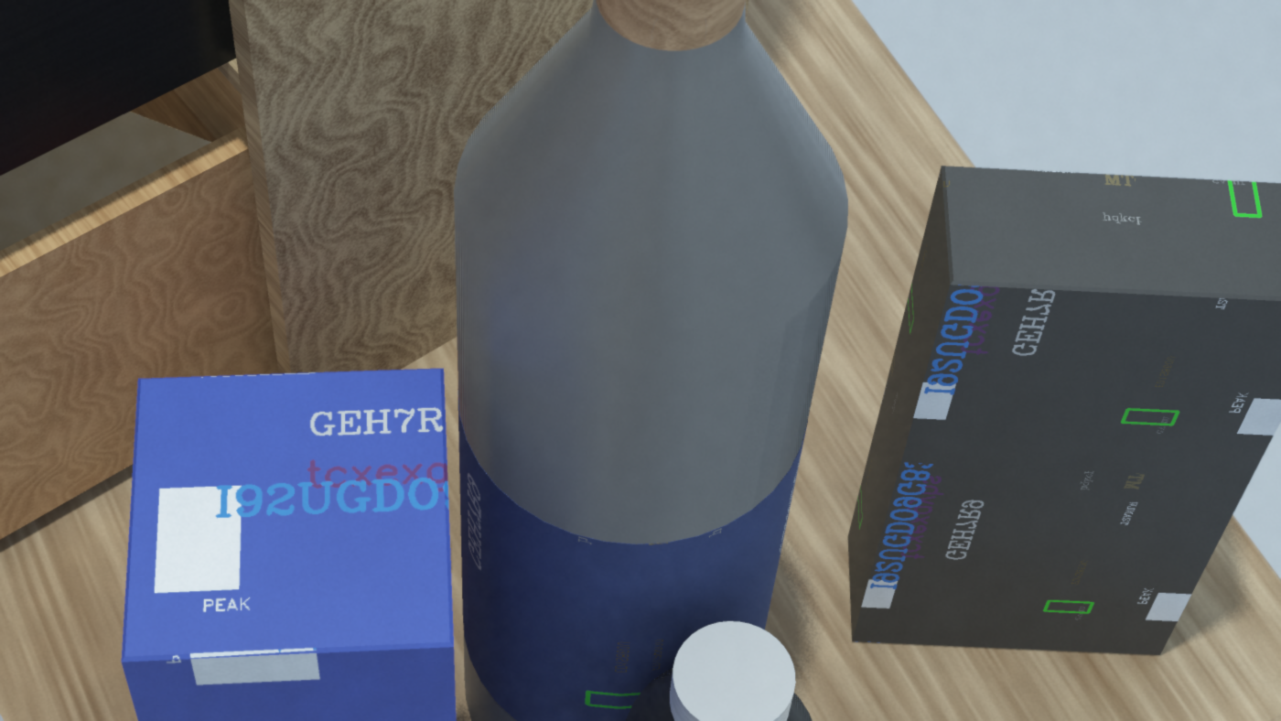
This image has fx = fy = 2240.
So how far away from us is the box at (1068, 409) in this picture in inches?
Answer:
roughly 23.3 inches
Tell me the distance from the viewpoint to the spot at (499, 521). I need it in inches.
Answer:
roughly 21.9 inches
Which one is deeper in the image, the spot at (950, 11) or the spot at (214, 701)?
Answer:
the spot at (950, 11)
Work out how far the spot at (546, 265) is from the camera's viewpoint. I need it in inches.
Answer:
roughly 18.5 inches
Does the gap between the lens and the spot at (317, 575) exceed 10 inches?
Answer:
yes
